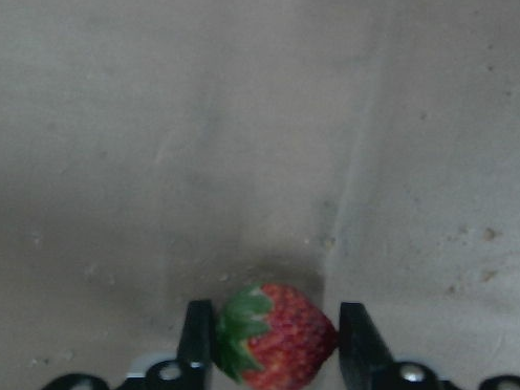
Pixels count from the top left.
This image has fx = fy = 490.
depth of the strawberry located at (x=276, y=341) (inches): 5.3
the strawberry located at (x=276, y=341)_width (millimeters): 32
